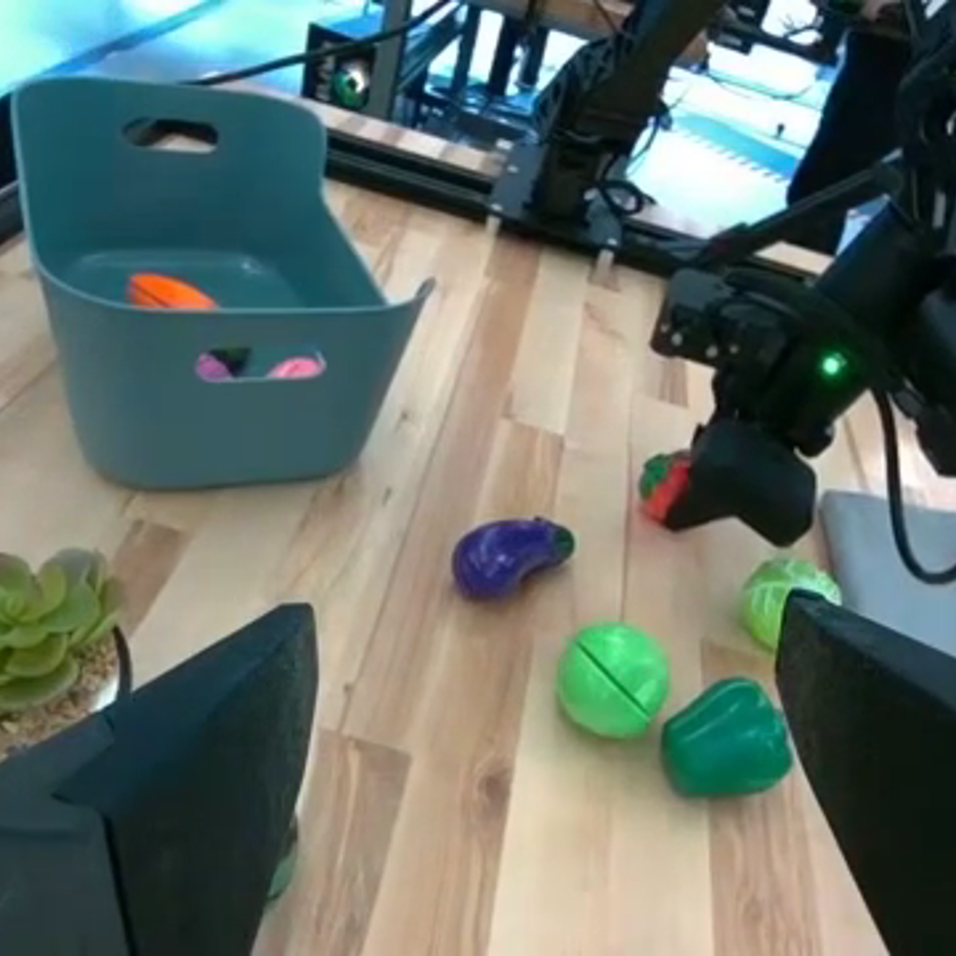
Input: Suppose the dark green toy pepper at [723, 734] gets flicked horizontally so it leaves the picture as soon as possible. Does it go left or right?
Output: right
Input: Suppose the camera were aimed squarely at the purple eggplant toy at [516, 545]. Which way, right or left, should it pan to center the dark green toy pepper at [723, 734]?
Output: right
